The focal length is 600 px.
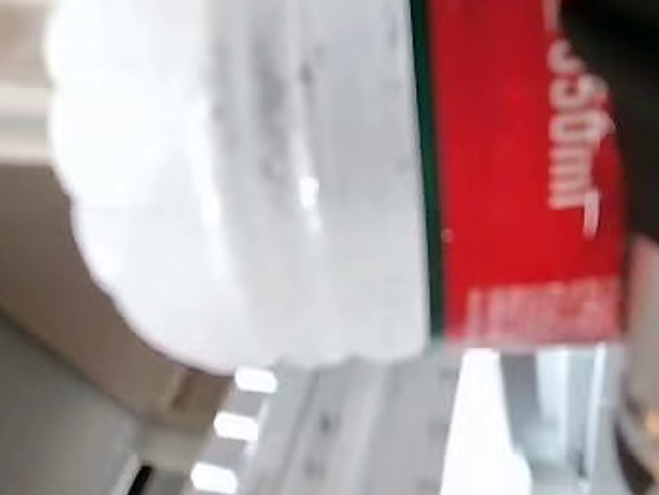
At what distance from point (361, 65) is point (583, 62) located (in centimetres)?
2.6

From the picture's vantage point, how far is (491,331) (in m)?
0.083

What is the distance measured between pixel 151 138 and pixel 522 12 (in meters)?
0.047

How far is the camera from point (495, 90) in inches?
2.60

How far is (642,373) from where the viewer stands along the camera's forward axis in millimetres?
72

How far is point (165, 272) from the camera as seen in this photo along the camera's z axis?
8.6 centimetres

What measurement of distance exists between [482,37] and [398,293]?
35 mm

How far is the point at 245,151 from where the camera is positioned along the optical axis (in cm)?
7.5

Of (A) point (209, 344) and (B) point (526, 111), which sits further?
(A) point (209, 344)

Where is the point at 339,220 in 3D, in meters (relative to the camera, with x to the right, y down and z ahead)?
(0.001, -0.003, 0.076)

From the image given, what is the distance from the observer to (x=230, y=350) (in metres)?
0.091

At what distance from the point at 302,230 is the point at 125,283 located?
0.027 meters

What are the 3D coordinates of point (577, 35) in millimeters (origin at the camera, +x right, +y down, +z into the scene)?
(24, -21, 55)

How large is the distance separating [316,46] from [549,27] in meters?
0.027

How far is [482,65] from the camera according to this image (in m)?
0.066

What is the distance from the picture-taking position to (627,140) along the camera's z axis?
0.058 m

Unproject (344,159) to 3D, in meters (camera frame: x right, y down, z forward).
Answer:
(0.002, -0.011, 0.073)

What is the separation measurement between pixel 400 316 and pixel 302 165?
0.082ft

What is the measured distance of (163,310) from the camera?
0.089 metres
